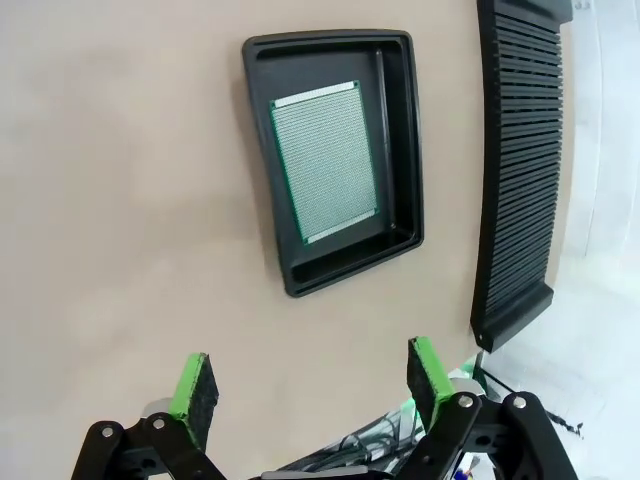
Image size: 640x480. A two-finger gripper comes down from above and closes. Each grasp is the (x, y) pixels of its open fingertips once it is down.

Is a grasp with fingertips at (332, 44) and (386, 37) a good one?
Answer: No

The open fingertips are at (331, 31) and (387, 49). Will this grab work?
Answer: No

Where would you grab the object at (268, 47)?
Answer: [[307, 25], [314, 60]]

